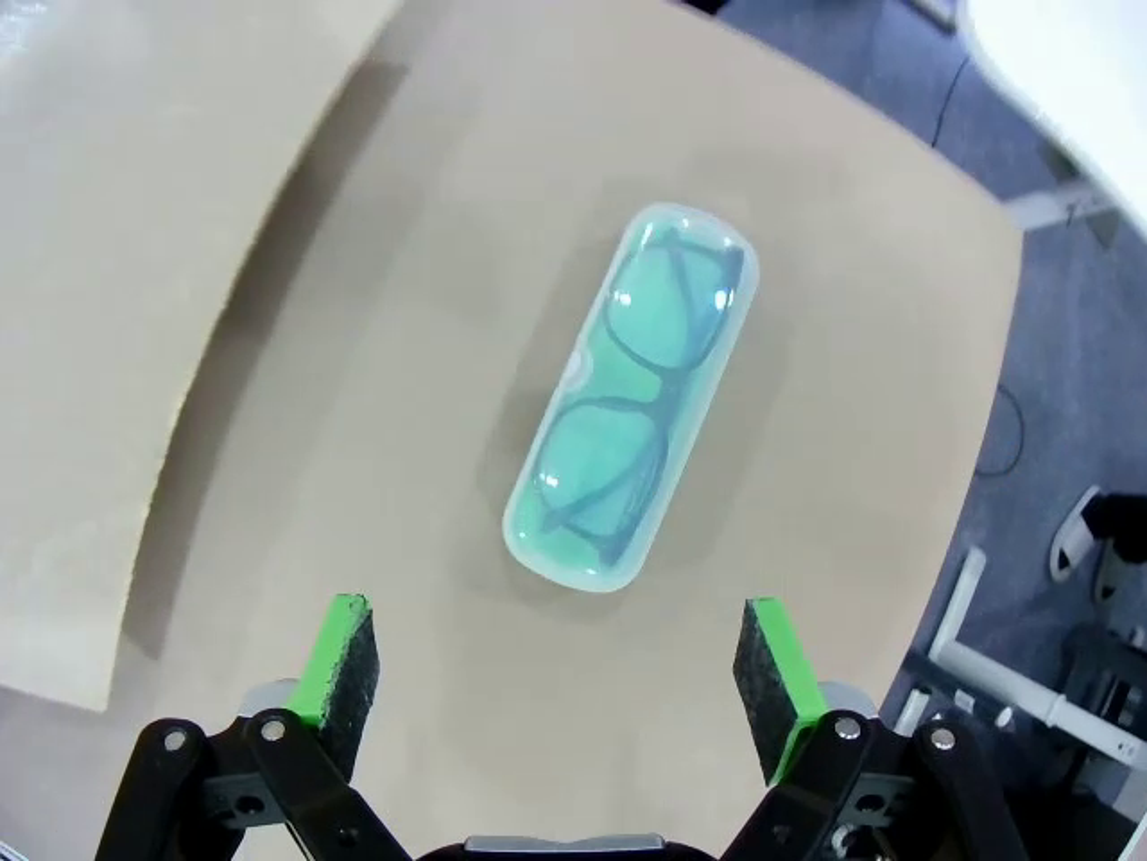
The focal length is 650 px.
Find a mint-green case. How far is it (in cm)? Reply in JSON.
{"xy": [631, 399], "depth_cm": 25.6}
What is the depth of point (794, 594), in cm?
29.6
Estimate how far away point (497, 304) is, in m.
0.265
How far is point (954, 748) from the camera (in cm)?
8.1
